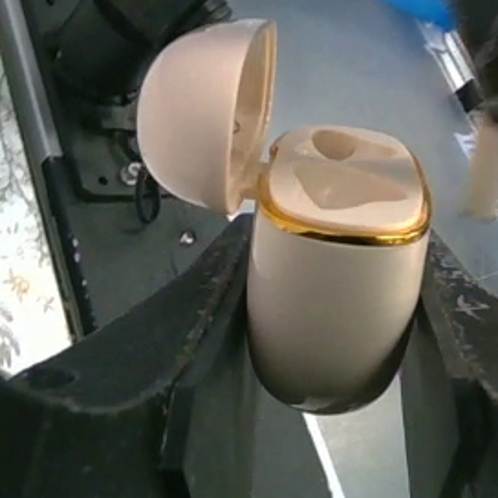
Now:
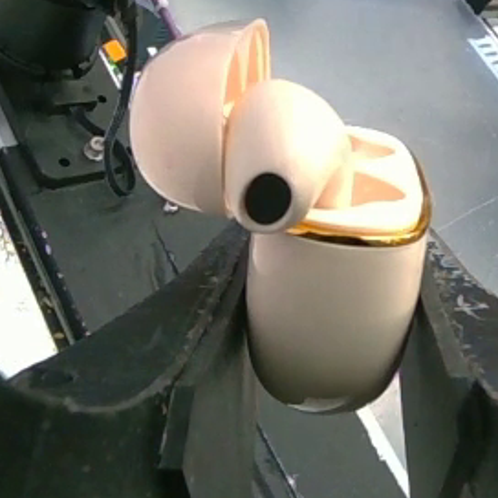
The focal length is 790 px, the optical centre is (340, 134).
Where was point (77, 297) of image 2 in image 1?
[96, 306]
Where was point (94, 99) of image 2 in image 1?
[135, 128]
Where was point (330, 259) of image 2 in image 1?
moved
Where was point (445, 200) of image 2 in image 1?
hidden
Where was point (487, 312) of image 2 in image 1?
on the gripper
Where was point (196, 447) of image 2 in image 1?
on the gripper
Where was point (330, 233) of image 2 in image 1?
moved
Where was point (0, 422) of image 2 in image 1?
on the gripper
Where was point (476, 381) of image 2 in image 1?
on the gripper
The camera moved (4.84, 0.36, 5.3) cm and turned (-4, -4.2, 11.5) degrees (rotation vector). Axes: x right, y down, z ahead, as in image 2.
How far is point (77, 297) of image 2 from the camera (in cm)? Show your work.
In image 1: (96, 306)
Lens distortion: small
Without the rotation = (96, 306) rotated by (4, 4.2, -11.5) degrees = (193, 285)
Parallax in x = 193 − 77 = 116 px
Pixels from centre = 193 − 340 = -147 px
Depth = (focal length × move right − pixels from centre × move ahead) ÷ parallax = (790 × 4.84 − (-147) × 5.3) ÷ 116 = (3823.6 − (-779.1)) ÷ 116 = 4602.7 ÷ 116 = 39.7 cm
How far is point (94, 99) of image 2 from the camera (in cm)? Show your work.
In image 1: (135, 128)
Lens distortion: small
Without the rotation = (135, 128) rotated by (4, 4.2, -11.5) degrees = (193, 108)
Parallax in x = 193 − 94 = 99 px
Pixels from centre = 193 − 340 = -147 px
Depth = (focal length × move right − pixels from centre × move ahead) ÷ parallax = (790 × 4.84 − (-147) × 5.3) ÷ 99 = (3823.6 − (-779.1)) ÷ 99 = 4602.7 ÷ 99 = 46.5 cm
